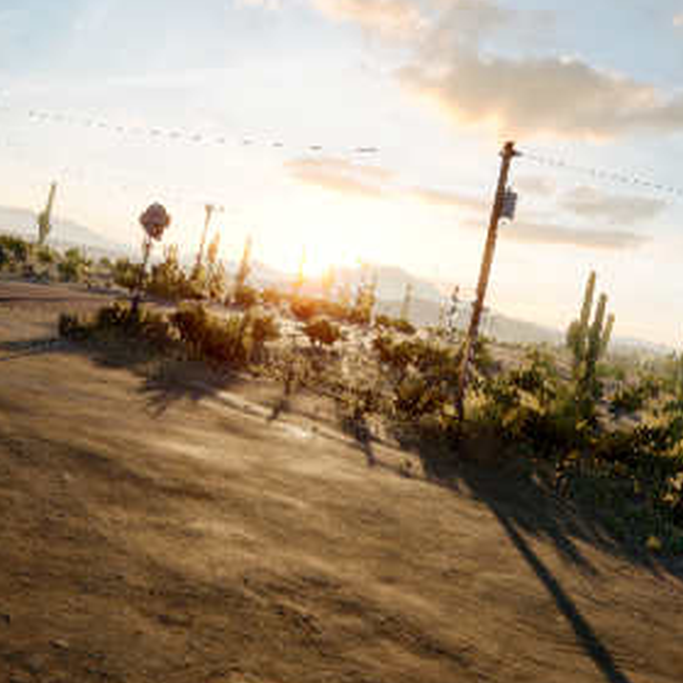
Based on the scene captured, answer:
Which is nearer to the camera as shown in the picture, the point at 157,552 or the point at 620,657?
the point at 157,552

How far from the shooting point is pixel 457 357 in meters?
54.2

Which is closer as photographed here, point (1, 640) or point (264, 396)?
point (1, 640)

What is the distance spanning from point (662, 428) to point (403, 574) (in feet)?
70.8

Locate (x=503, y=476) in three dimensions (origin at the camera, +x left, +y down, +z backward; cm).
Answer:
(-353, 299, -1969)

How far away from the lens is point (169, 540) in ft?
30.7

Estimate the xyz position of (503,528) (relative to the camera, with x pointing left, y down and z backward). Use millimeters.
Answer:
(-2590, 3069, -14653)

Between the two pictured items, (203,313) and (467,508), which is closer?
(467,508)

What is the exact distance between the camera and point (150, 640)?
6938 millimetres

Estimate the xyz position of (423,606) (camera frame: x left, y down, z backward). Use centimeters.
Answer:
(-81, 292, -970)

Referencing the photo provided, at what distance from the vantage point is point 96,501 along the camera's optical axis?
9972mm

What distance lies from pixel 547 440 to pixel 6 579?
20101 mm

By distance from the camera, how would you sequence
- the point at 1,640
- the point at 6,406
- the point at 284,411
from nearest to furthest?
the point at 1,640
the point at 6,406
the point at 284,411

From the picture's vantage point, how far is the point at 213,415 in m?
17.1

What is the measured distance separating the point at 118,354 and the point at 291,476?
34.0 ft

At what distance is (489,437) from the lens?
19.9m

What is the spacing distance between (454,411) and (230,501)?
11.7 m

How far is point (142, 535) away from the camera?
30.4ft

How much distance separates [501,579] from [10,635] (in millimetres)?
7089

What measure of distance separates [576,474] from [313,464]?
7791 mm

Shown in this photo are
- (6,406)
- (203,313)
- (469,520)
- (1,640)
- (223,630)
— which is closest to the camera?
(1,640)

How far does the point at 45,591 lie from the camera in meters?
7.26

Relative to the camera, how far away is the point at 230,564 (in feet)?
29.7
